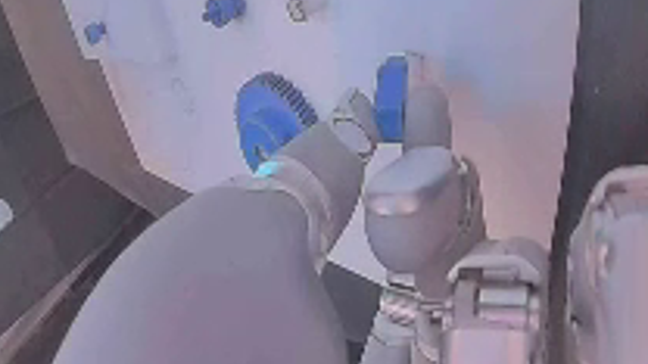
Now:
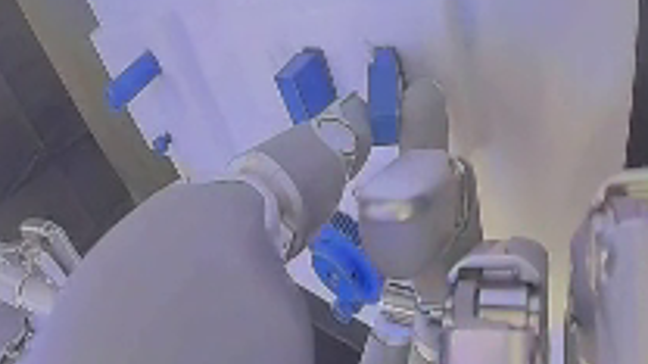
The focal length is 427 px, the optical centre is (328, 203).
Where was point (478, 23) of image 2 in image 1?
out of view
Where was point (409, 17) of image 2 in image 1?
out of view
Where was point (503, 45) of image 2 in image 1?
out of view
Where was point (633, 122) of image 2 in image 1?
out of view
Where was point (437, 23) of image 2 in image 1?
out of view
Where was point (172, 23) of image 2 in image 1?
out of view
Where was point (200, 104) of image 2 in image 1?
out of view
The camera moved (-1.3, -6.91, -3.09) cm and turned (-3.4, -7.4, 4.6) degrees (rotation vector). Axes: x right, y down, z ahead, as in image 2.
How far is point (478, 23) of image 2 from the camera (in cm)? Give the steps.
In image 1: out of view, so can't triangulate
Depth ≈ 11.9 cm
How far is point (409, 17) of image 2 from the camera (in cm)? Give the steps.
In image 1: out of view, so can't triangulate
Depth ≈ 12.7 cm
